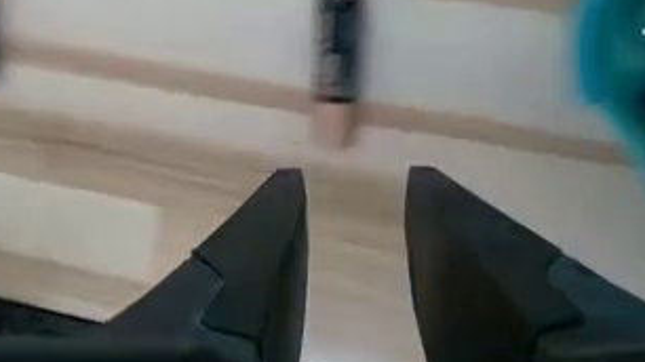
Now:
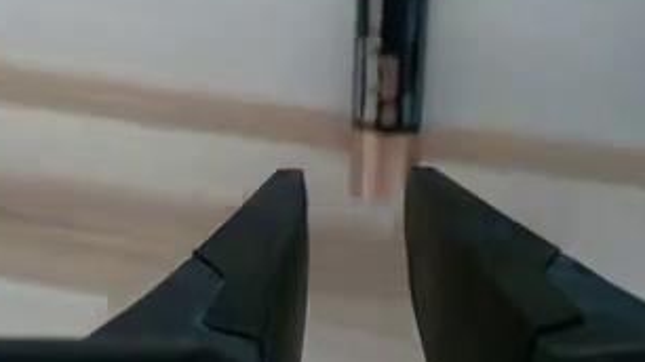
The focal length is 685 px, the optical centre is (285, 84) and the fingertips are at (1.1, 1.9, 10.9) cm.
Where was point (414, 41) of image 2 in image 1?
[352, 46]
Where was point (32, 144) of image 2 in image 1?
[115, 104]
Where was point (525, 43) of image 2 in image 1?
[422, 49]
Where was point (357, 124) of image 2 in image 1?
[315, 97]
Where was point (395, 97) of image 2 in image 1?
[338, 81]
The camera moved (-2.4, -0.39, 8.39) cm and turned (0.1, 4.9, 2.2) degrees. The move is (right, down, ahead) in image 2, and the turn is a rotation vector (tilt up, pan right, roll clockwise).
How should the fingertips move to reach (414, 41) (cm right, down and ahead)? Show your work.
In image 1: (352, 46)
Lens distortion: small
With the camera's turn undone = (352, 46) rotated by (-0.1, -4.9, -2.2) degrees = (292, 46)
Parallax in x = 292 - 414 = -122 px
Pixels from centre = 292 - 285 = 7 px
Depth = (focal length × move right - pixels from centre × move ahead) / parallax = (685 × (-2.4) - 7 × 8.39) / (-122) = (-1644 - 58.73) / (-122) = -1702.73 / (-122) = 14.0 cm
Right of the camera = (x - centre x) × depth / focal length = (414 - 285) × 14.0 / 685 = 2.6 cm
Down from the camera = (y - centre y) × depth / focal length = (41 - 84) × 14.0 / 685 = -0.9 cm
From the fingertips = (right, down, depth) - fingertips = (2.6, -0.9, 14.0) - (1.1, 1.9, 10.9) = (1.5, -2.8, 3.1) cm
Between the fingers? no
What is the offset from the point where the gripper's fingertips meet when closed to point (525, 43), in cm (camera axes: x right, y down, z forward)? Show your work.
In image 1: (422, 49)
Lens distortion: small
With the camera's turn undone = (422, 49) rotated by (-0.1, -4.9, -2.2) degrees = (361, 47)
Parallax in x = 361 - 525 = -164 px
Pixels from centre = 361 - 285 = 76 px
Depth = (focal length × move right - pixels from centre × move ahead) / parallax = (685 × (-2.4) - 76 × 8.39) / (-164) = (-1644 - 637.64) / (-164) = -2281.64 / (-164) = 13.9 cm
Right of the camera = (x - centre x) × depth / focal length = (525 - 285) × 13.9 / 685 = 4.9 cm
Down from the camera = (y - centre y) × depth / focal length = (43 - 84) × 13.9 / 685 = -0.8 cm
From the fingertips = (right, down, depth) - fingertips = (4.9, -0.8, 13.9) - (1.1, 1.9, 10.9) = (3.8, -2.7, 3.0) cm
Between the fingers? no
